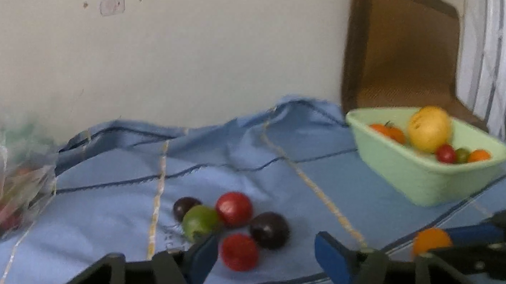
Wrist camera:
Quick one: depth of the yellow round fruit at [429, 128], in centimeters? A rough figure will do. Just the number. 29
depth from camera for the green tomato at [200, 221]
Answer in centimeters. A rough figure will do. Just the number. 18
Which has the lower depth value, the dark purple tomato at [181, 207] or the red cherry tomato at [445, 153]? dark purple tomato
